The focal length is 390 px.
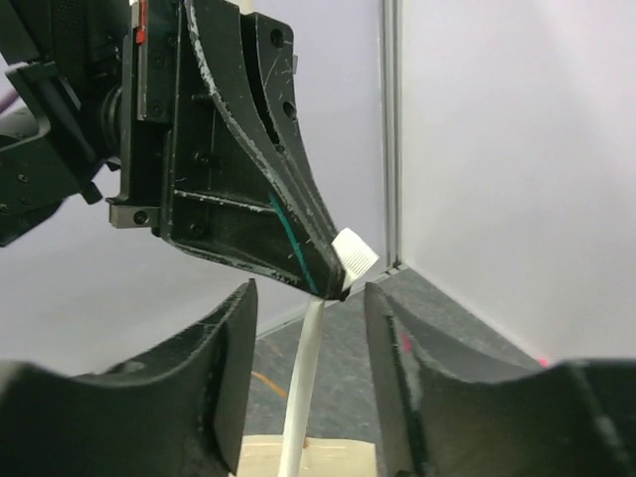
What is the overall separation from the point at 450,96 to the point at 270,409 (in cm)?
62.2

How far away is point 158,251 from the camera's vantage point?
70.6 centimetres

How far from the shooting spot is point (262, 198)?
146 mm

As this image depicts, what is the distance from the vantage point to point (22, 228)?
9.13 inches

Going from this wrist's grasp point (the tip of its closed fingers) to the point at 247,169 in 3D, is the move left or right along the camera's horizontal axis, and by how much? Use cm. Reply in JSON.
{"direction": "left", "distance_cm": 2.5}

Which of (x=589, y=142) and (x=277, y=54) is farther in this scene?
(x=589, y=142)

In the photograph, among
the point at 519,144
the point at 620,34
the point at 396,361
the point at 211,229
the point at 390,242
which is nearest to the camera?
the point at 396,361

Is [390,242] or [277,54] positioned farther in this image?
[390,242]

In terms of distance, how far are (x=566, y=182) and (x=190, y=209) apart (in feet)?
1.83

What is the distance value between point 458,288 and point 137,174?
776 millimetres

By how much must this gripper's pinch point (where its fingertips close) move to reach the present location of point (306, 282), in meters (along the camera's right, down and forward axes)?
(-0.001, -0.006, -0.014)

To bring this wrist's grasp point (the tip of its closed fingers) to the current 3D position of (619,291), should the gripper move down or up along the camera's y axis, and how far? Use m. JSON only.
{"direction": "down", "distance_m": 0.051}

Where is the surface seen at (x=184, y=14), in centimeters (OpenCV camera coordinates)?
(-5.1, -8.6, 14.8)

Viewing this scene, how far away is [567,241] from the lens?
0.57 m

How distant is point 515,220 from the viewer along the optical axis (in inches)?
25.14

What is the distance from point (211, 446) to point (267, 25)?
0.517 ft

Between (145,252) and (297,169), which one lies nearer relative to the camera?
(297,169)

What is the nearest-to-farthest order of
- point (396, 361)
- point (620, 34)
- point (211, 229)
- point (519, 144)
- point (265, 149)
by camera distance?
point (396, 361) < point (265, 149) < point (211, 229) < point (620, 34) < point (519, 144)

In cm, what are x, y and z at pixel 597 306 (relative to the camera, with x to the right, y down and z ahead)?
(41.1, 9.8, 56.2)

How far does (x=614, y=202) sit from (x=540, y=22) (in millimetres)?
252

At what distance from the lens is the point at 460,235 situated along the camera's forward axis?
0.77m

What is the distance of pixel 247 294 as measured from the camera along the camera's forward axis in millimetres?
134

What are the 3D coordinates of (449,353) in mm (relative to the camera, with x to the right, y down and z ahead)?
(28, 24, 82)

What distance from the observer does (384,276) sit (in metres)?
0.94

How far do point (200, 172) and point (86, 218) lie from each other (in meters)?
0.56

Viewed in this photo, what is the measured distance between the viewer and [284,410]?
2.161 ft

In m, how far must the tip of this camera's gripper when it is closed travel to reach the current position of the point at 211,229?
0.05
